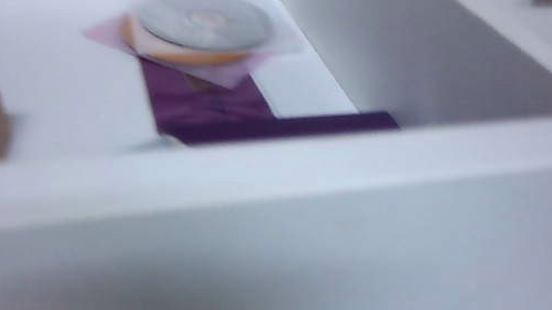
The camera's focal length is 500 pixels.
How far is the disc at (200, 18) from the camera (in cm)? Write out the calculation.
True span ≈ 12.1 cm
Edges: (138, 9), (271, 30)
Span in pixels = √((271 - 138)² + (30 - 9)²) = 135 px
Depth = focal length × true span / span in pixels = 500 × 12.1 / 135 = 44.8 cm
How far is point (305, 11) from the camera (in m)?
0.469
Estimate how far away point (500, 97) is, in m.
0.238
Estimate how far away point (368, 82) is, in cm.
36.5
